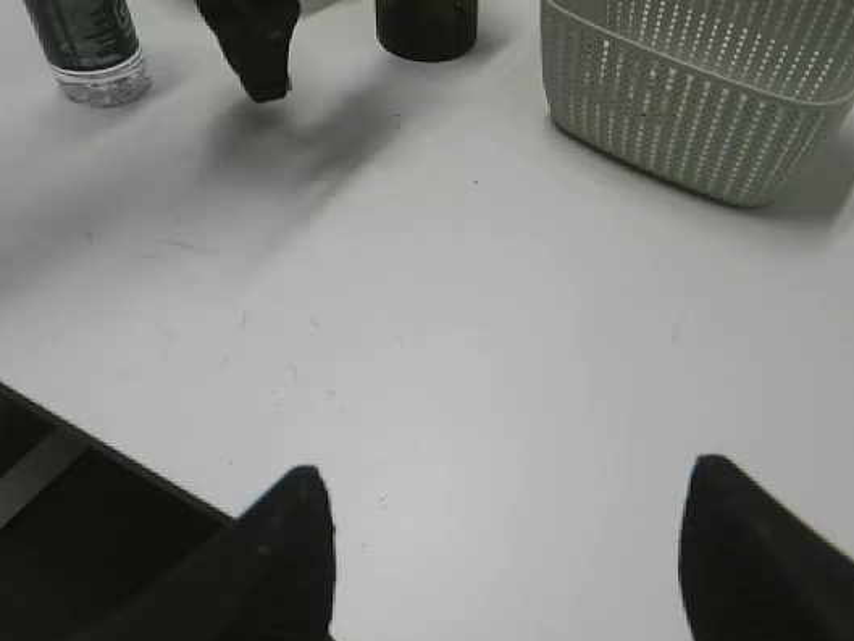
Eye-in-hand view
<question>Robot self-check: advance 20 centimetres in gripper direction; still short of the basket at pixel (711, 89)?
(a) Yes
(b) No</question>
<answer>a</answer>
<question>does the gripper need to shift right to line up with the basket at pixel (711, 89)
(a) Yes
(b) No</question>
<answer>a</answer>
